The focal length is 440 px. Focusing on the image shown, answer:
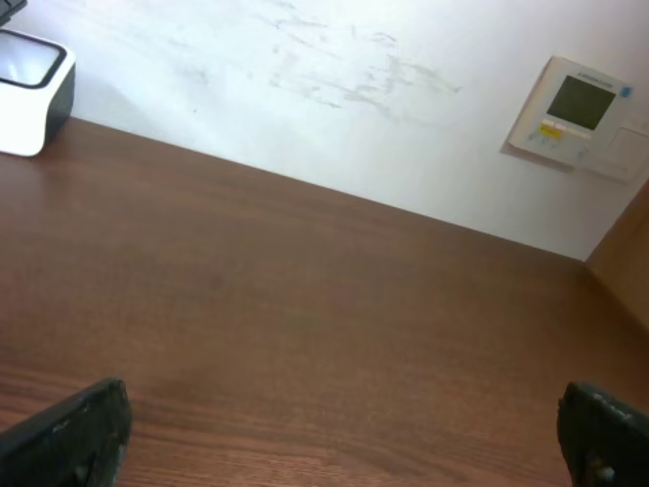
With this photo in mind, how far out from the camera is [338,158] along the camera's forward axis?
24.35 inches

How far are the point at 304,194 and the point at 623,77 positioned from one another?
0.463m

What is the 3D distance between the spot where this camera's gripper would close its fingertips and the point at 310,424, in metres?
0.218

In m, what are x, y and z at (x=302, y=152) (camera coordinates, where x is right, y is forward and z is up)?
(-0.030, 0.611, 0.127)

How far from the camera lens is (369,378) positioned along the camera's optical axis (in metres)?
0.348

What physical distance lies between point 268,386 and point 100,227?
0.217 meters

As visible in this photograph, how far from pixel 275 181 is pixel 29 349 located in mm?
378

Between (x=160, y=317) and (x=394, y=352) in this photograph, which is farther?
(x=394, y=352)

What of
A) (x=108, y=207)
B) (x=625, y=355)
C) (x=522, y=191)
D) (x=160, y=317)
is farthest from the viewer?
(x=522, y=191)

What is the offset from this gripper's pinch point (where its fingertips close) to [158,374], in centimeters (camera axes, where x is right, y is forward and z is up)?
(-11.2, 19.7, -5.1)

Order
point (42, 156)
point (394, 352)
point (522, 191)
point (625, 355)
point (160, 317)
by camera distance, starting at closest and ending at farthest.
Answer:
point (160, 317)
point (394, 352)
point (42, 156)
point (625, 355)
point (522, 191)

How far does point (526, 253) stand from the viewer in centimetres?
68.3

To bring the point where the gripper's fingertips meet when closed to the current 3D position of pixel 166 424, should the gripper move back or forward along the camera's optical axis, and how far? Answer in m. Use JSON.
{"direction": "forward", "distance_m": 0.169}

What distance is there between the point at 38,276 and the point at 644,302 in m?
0.732

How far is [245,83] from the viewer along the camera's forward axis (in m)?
0.558

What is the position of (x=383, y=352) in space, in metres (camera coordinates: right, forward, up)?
(0.051, 0.379, -0.094)

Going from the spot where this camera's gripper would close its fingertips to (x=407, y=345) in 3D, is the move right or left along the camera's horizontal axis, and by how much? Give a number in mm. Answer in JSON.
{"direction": "right", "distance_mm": 72}

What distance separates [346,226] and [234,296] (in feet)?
0.717

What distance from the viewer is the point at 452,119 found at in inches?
23.47

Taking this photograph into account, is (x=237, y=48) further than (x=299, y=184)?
No

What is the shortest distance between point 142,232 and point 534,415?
0.389m

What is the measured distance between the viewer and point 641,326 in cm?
59.5

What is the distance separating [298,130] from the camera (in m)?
0.594

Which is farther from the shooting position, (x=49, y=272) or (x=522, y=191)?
(x=522, y=191)

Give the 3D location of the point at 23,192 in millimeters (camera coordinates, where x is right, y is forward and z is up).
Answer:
(-274, 408, 46)

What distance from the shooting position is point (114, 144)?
21.40 inches

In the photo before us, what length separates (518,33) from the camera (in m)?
0.541
